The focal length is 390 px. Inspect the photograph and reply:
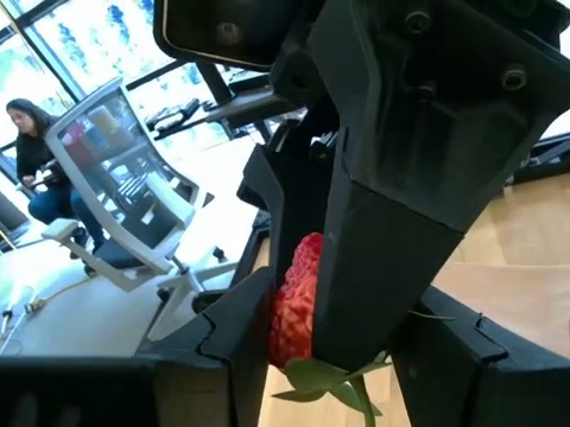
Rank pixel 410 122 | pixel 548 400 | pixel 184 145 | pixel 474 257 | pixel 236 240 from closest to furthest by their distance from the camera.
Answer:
pixel 548 400, pixel 410 122, pixel 474 257, pixel 236 240, pixel 184 145

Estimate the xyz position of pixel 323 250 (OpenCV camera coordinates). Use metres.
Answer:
(0.009, 0.008, 0.085)

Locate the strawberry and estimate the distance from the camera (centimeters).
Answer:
(296, 300), 9.2 centimeters

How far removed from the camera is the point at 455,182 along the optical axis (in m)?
0.073

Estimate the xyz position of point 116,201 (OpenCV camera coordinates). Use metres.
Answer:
(-0.648, -0.048, 1.499)

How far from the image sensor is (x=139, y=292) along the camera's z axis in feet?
7.985

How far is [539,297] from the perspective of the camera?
15.32 inches

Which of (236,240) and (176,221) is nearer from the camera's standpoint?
(176,221)

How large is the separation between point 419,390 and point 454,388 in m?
0.016

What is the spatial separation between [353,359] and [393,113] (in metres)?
0.055

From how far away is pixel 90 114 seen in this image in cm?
139.8

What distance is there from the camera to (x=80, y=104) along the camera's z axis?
134.5cm

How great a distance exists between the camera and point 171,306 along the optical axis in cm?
201.6

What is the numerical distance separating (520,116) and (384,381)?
0.399m

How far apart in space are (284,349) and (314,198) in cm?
6.3

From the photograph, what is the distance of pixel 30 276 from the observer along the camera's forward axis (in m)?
3.383

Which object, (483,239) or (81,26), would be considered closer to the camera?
(483,239)

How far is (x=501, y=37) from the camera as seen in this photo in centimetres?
7.1
